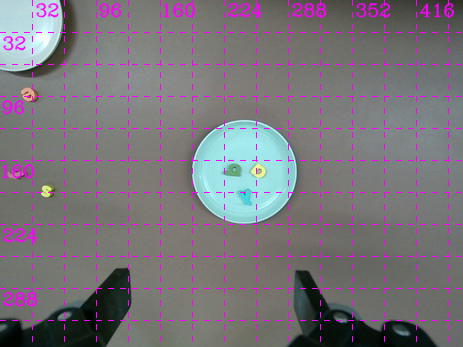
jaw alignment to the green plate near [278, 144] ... 100mm right and 74mm up
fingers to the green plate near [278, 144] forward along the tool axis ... 379mm
